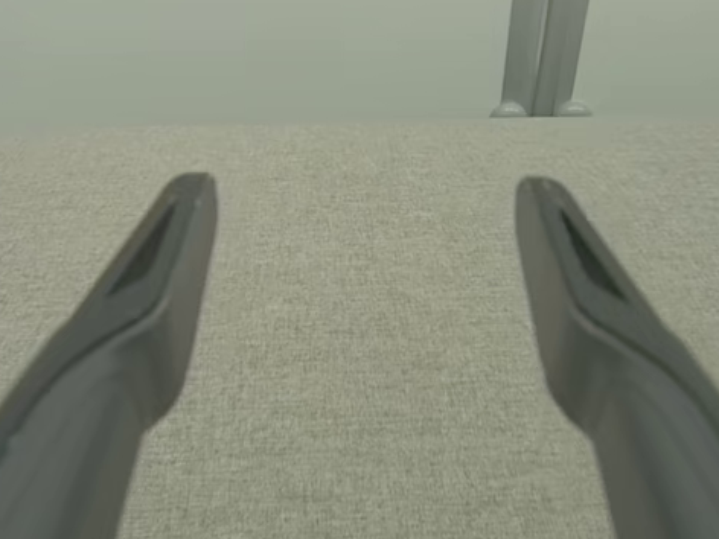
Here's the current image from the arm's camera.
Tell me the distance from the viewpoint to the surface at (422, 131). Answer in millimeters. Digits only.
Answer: 434
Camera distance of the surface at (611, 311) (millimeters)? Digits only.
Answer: 83
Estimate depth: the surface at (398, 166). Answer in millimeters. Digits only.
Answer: 392
